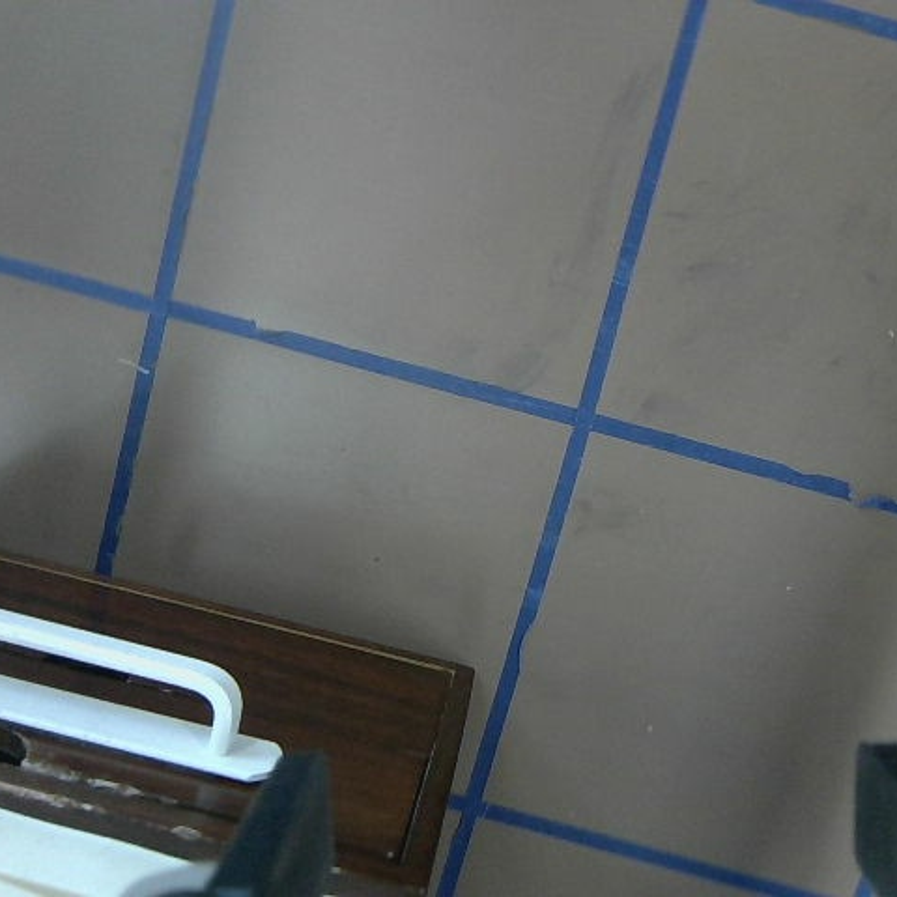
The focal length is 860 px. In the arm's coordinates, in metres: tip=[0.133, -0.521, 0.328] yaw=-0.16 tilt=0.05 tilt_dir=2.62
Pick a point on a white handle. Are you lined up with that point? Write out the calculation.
White handle: pixel (133, 729)
Going straight down, the gripper lands at: (569, 506)
Gap right in the picture ≈ -0.175 m
Gap up in the picture ≈ -0.065 m
Picture right, in the arm's axes = (cos(yaw), sin(yaw)) = (cos(-0.16), sin(-0.16)) = (0.987, -0.159)
Picture up, in the arm's axes = (-sin(yaw), cos(yaw)) = (0.159, 0.987)
Move = gap right · picture right + gap up · picture up = -0.175 · (0.987, -0.159) + (-0.065) · (0.159, 0.987) = (-0.183, -0.036) m
New position = tip + move = (0.133, -0.521) + (-0.183, -0.036) = (-0.050, -0.557) m
Distance to move = √((-0.183)² + (-0.036)²) = 0.187 m
Lined up (within 0.02 m)? 0.187 ≥ 0.02, so no
